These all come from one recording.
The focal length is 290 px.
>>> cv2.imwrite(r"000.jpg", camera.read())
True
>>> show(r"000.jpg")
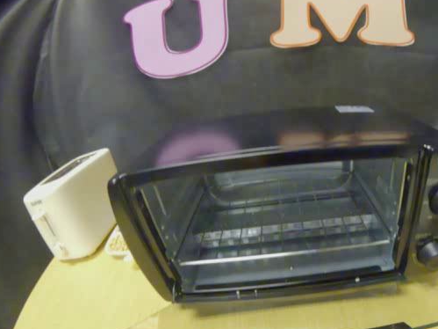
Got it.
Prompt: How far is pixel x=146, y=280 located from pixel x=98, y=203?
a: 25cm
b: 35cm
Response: a: 25cm

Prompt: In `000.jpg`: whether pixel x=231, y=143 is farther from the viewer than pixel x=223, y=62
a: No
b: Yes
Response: a: No

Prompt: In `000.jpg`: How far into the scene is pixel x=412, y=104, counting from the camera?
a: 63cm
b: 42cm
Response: a: 63cm

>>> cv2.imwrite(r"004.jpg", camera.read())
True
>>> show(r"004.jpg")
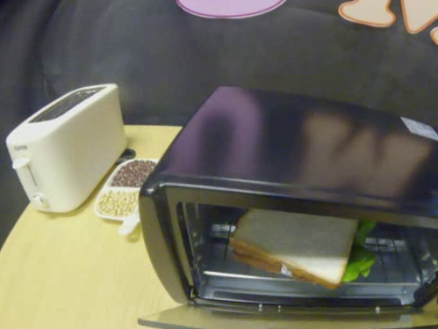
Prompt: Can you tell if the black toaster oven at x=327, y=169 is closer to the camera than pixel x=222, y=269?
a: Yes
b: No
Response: a: Yes

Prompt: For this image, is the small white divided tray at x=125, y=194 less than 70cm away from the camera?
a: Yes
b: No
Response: a: Yes

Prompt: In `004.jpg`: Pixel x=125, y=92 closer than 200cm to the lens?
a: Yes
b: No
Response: a: Yes

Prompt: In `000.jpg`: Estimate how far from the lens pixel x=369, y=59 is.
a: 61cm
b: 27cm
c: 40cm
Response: a: 61cm

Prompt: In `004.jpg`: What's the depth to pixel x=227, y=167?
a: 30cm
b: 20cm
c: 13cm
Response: b: 20cm

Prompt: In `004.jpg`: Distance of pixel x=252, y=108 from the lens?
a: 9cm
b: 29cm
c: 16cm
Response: b: 29cm

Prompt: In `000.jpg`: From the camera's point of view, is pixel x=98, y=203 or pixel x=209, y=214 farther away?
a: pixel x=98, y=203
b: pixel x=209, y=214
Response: a: pixel x=98, y=203

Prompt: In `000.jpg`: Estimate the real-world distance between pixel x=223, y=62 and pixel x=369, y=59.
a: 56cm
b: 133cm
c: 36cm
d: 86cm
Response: c: 36cm

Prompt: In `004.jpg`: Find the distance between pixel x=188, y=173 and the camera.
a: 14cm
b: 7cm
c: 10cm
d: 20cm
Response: d: 20cm

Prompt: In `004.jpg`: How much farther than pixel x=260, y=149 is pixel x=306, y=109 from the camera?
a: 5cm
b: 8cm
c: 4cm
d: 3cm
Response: b: 8cm

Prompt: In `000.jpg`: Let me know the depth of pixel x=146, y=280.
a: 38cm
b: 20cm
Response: a: 38cm

